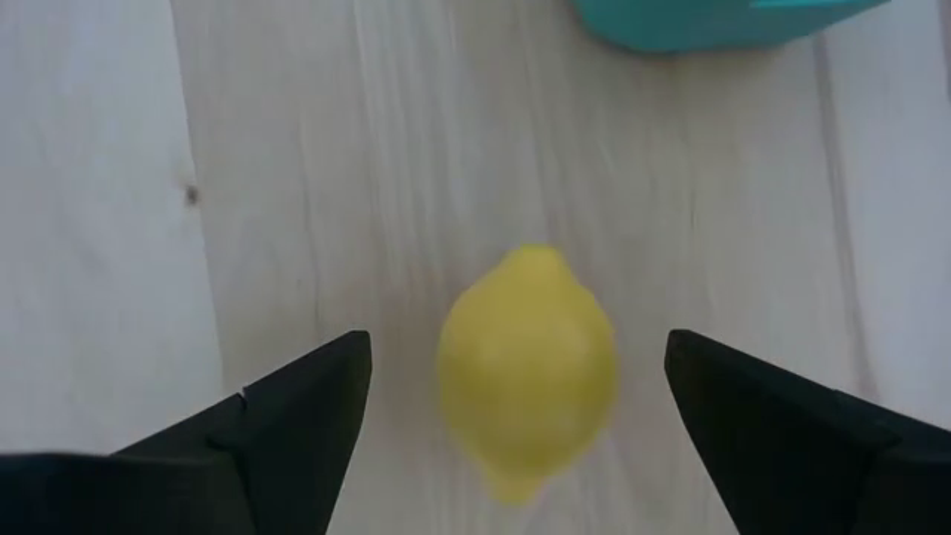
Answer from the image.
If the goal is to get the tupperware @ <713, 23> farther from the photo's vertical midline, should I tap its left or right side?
left
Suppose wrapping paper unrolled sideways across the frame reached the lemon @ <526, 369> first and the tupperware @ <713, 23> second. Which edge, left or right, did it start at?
left
